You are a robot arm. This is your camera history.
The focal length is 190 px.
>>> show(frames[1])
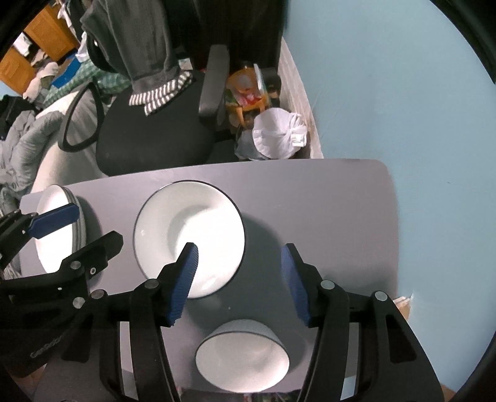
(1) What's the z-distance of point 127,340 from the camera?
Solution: 0.230 m
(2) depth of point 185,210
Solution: 0.225 m
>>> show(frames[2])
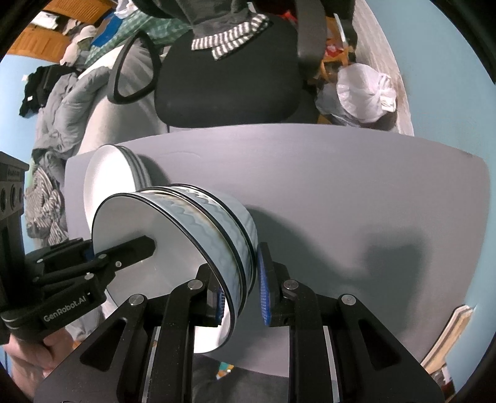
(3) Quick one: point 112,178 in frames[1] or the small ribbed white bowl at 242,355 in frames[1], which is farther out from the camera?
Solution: point 112,178 in frames[1]
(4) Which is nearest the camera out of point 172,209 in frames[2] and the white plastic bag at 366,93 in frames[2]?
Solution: point 172,209 in frames[2]
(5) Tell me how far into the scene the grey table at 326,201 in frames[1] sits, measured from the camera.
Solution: 0.247 m
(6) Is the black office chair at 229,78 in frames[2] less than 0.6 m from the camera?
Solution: yes
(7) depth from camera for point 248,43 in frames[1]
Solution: 0.699 m
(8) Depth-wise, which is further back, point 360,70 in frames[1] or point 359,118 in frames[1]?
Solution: point 359,118 in frames[1]
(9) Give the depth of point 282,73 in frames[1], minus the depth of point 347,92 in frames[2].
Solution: 0.359 m
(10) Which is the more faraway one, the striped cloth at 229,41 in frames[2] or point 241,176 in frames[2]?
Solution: the striped cloth at 229,41 in frames[2]
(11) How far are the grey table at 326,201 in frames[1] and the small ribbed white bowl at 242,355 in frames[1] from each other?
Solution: 0.260 m
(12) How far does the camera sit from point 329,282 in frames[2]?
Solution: 0.195 m
